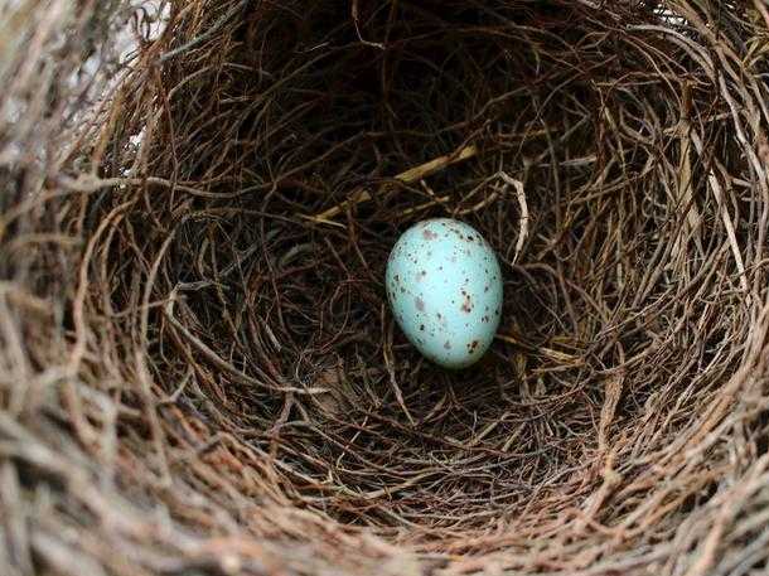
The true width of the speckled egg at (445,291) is 0.019 m.
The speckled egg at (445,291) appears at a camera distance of 0.224 m.
